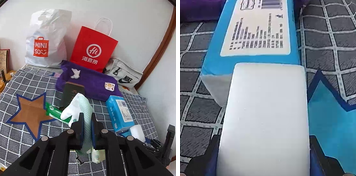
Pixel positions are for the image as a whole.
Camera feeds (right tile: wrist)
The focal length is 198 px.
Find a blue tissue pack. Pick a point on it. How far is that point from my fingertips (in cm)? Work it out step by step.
Where the fingertips would meet: pixel (266, 144), depth ≈ 12.9 cm
Blue tissue pack: pixel (257, 31), depth ≈ 18.9 cm
Forward = object depth − fingertip depth = 18.9 − 12.9 = 6.0 cm
Right of the fingertips ≈ -0.8 cm
Down from the fingertips ≈ -9.3 cm
Total distance = √(forward² + right² + down²) = √(6.0² + (-0.8)² + (-9.3)²) = 11.1 cm
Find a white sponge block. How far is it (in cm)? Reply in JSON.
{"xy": [265, 125], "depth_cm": 10.9}
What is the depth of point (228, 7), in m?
0.227
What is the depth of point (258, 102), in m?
0.118
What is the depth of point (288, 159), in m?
0.096
